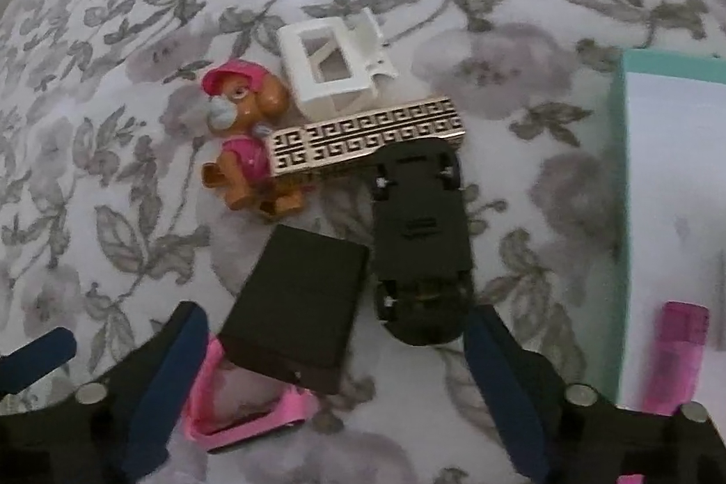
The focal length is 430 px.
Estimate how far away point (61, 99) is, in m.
0.315
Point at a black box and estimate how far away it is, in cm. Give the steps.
Pixel: (299, 308)
Endpoints: (239, 294), (354, 322)
Span in pixels = sqrt((354 - 239)**2 + (322 - 294)**2) = 118 px
Physical span ~ 4.0 cm
Depth = focal length * physical span / span in pixels = 430 * 4.0 / 118 = 14.6 cm
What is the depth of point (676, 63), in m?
0.128
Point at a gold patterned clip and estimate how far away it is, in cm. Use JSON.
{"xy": [366, 136], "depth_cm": 16.9}
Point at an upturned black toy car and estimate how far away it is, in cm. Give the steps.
Pixel: (420, 253)
Endpoints: (408, 140), (431, 345)
Span in pixels = sqrt((431 - 408)**2 + (345 - 140)**2) = 206 px
Physical span ~ 7.5 cm
Depth = focal length * physical span / span in pixels = 430 * 7.5 / 206 = 15.7 cm
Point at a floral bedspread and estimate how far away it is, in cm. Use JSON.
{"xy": [463, 468], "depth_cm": 13.0}
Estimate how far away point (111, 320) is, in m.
0.209
